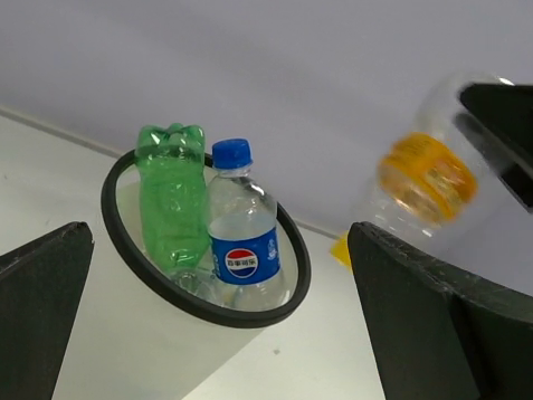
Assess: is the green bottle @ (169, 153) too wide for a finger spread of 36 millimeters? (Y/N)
Y

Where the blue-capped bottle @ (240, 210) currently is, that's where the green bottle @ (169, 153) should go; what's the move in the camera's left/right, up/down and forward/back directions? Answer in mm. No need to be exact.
Right by 56 millimeters; down by 45 millimeters; back by 1 millimeter

